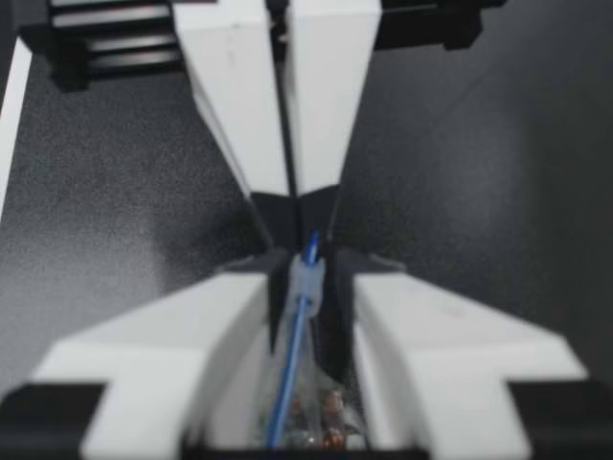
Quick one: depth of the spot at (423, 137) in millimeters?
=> 331 mm
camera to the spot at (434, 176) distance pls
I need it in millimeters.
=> 322 mm
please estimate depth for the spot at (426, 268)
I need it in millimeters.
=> 301 mm
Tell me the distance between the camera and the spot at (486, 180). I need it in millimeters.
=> 322 mm
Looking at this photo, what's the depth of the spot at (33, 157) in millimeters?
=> 313 mm
